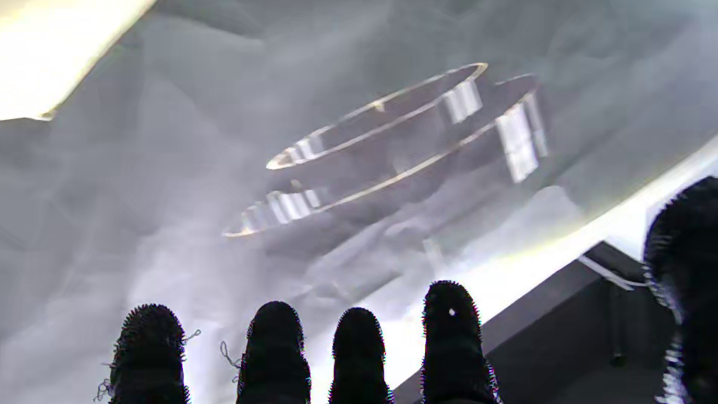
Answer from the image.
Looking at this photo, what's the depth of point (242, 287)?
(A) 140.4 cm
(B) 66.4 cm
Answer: B
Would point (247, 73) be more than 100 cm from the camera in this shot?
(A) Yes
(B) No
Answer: B
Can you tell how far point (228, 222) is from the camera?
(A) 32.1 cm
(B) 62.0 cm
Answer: B
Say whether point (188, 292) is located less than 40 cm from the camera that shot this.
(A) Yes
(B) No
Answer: B
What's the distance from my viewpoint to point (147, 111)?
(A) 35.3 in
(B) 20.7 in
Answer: B
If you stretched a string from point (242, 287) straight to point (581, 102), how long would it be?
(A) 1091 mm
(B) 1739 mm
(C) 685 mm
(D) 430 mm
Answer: C
